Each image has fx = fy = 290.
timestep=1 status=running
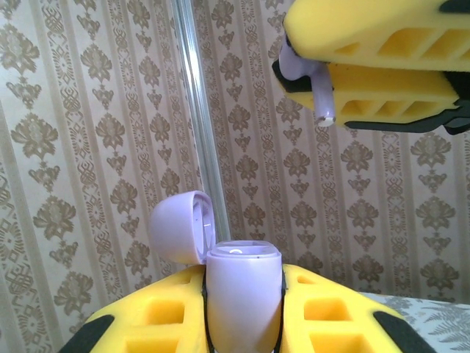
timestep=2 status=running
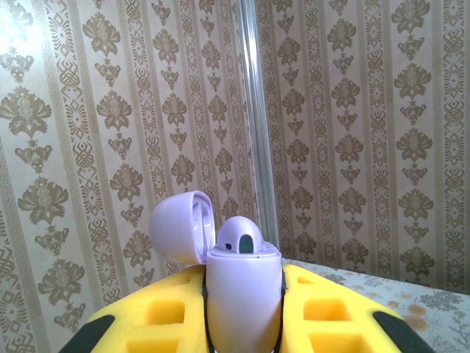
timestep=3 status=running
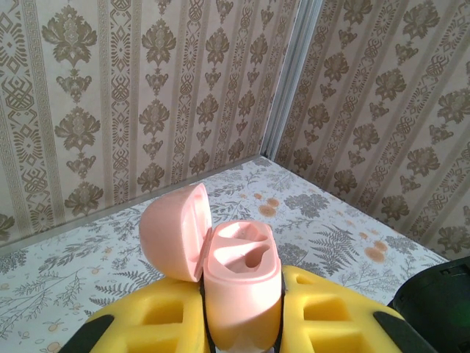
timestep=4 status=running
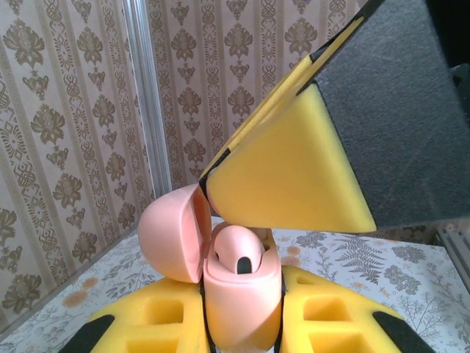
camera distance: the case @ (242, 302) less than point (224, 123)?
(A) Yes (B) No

A

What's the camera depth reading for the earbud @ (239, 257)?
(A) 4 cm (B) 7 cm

B

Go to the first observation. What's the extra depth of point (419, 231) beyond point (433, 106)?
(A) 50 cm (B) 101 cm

A

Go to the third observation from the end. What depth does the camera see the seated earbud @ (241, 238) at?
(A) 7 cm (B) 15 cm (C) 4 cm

A

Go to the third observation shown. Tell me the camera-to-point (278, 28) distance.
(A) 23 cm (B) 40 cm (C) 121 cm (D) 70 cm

D

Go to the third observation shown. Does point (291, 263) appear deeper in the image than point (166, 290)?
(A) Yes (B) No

A

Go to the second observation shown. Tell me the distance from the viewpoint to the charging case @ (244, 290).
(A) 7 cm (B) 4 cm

A

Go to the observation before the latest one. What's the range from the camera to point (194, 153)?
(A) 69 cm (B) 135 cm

A

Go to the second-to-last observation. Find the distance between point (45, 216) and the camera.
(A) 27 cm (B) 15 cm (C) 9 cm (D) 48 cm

D

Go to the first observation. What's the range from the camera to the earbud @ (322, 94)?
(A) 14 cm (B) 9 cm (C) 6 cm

B

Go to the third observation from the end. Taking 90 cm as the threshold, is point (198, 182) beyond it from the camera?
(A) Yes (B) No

B

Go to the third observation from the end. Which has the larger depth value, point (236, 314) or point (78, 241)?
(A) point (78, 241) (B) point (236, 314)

A

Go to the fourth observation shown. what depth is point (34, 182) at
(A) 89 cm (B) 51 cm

B

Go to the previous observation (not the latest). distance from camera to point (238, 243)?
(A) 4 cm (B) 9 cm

B

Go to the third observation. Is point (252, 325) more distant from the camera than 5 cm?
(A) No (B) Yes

B

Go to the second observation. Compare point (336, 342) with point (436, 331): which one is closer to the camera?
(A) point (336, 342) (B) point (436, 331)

A

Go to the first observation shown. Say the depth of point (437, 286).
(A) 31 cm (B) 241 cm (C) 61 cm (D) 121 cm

C

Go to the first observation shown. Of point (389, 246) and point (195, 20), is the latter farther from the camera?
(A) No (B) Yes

B

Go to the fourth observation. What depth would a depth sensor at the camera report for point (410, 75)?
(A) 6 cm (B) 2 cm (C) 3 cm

A

